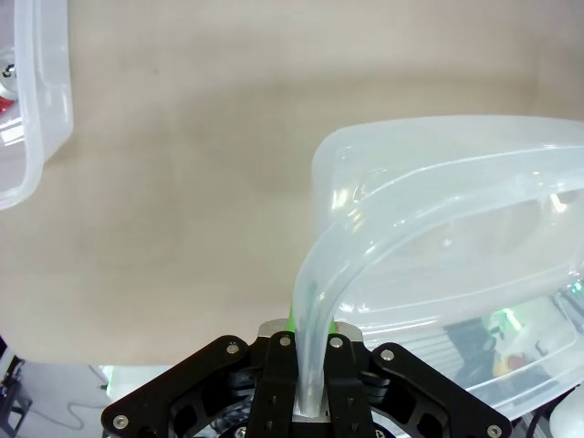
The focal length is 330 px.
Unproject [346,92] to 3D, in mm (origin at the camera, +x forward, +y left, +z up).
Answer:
(262, -46, 111)

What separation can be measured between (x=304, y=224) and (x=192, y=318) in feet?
0.54

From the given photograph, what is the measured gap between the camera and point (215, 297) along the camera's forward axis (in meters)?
0.34

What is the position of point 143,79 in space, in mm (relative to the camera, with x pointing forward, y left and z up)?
(231, 120, 116)

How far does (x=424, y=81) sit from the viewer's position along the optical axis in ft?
0.87

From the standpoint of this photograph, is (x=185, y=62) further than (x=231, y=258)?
No

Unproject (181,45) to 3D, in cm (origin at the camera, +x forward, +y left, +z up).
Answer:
(22.4, 8.7, 14.0)

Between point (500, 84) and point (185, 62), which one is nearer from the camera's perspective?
point (185, 62)

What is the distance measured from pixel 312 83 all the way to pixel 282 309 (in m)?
0.24

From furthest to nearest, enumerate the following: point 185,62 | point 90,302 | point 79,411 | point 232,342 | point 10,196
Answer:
point 79,411 > point 90,302 > point 185,62 > point 10,196 > point 232,342

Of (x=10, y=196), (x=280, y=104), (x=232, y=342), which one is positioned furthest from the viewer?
(x=280, y=104)

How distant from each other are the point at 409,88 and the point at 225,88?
16.0 cm

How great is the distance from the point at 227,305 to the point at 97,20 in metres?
0.31

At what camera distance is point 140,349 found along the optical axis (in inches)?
14.21

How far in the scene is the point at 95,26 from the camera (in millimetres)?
201

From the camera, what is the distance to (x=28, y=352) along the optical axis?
13.52 inches

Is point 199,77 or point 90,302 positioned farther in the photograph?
point 90,302

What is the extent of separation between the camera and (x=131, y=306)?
328 mm

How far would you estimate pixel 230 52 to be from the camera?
23.4cm

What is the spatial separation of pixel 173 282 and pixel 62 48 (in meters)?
0.25

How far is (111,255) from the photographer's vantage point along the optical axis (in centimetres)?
29.7

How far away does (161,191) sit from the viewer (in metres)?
0.28
